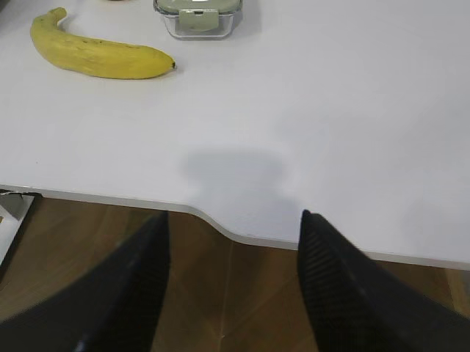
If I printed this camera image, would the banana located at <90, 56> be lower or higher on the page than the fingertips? Higher.
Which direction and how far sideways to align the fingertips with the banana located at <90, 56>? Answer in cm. Left by 15.5 centimetres.
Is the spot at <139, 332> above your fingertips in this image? No.
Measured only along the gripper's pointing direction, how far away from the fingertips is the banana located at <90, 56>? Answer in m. Roughly 0.329 metres.
